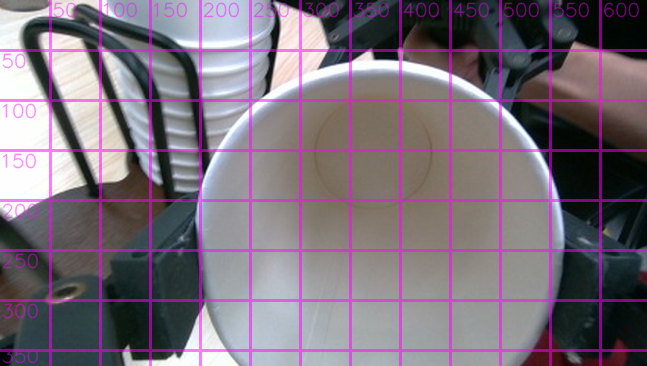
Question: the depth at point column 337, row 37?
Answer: About 185 mm from the camera.

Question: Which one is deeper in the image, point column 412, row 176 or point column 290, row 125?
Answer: Point column 412, row 176 is the farther one.

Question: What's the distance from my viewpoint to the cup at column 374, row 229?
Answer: Depth: 137 mm.

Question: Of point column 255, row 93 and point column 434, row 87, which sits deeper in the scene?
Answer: That's point column 255, row 93.

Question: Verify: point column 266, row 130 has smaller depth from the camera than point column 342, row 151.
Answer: Yes.

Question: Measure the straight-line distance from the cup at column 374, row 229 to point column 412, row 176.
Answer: Straight line: 27 mm.

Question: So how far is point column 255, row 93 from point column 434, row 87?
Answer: I'd say 164 mm.

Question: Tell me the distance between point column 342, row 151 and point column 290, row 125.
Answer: Approximately 49 mm.

